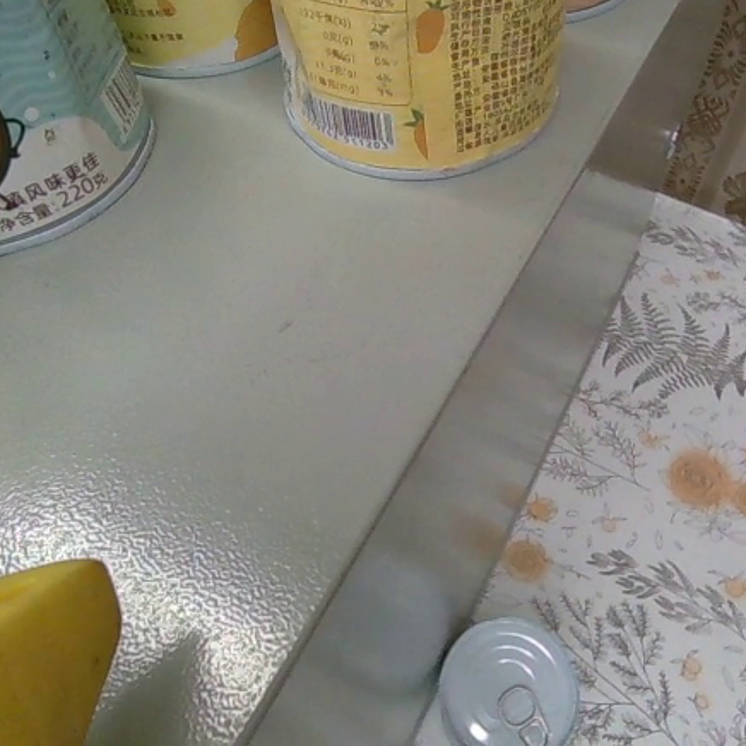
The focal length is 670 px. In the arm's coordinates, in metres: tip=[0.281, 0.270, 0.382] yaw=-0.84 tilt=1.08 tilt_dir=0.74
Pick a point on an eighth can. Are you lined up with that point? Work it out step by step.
Eighth can: pixel (509, 688)
Where the gripper would land if lowered vertically: (451, 619)
Error right in the picture: about 0.029 m
Error up in the picture: about 0.035 m, ignoring height (the point only appears below the landing spot because of the viewpoint)
Picture right, in the arm's axes = (cos(yaw), sin(yaw)) = (cos(-0.84), sin(-0.84)) = (0.667, -0.745)
Picture up, in the arm's axes = (-sin(yaw), cos(yaw)) = (0.745, 0.667)
Move = error right * picture right + error up * picture up = 0.029 * (0.667, -0.745) + 0.035 * (0.745, 0.667) = (0.045, 0.002) m
New position = tip + move = (0.281, 0.270) + (0.045, 0.002) = (0.326, 0.272) m
Length of the move = sqrt(0.045^2 + 0.002^2) = 0.045 m
Lined up (within 0.02 m)? 0.045 >= 0.02, so no
